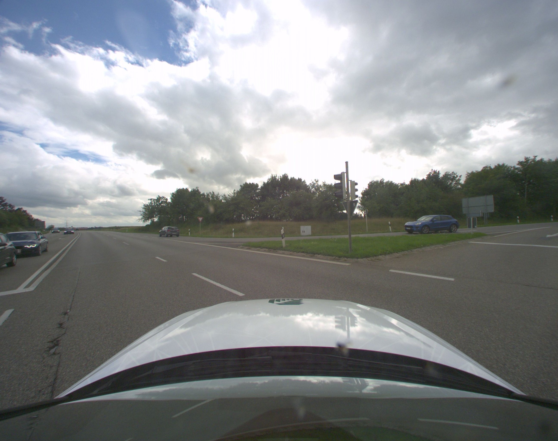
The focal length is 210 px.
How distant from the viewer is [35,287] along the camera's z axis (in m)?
5.55

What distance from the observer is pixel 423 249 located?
9824 millimetres

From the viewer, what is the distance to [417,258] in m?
7.73

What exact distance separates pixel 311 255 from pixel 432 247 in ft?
20.6

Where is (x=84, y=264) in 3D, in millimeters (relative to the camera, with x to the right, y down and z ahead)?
(-8242, 1871, 8673)

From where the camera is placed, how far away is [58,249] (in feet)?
52.5

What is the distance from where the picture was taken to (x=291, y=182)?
50.4 meters

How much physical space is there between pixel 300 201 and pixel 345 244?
2733cm

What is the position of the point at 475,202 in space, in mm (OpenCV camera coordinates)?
(26800, -2279, 29012)

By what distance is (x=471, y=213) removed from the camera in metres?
29.5

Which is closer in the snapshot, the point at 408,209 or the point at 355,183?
the point at 355,183

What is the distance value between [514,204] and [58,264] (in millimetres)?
56443

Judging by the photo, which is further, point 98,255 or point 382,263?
point 98,255

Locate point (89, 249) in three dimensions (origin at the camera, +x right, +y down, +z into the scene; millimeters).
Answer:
(-13664, 2120, 14740)

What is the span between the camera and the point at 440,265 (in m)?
6.47

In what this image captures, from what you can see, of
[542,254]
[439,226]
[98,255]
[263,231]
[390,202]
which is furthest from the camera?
[390,202]

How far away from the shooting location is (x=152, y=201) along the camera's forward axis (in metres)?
57.9

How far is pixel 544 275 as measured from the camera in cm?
505

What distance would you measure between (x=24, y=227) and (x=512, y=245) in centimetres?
10890

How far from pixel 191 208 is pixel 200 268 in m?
45.8

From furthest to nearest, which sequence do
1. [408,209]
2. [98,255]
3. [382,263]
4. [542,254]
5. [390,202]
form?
[390,202], [408,209], [98,255], [542,254], [382,263]

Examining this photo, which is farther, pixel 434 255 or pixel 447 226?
pixel 447 226

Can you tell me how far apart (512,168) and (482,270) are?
57531mm
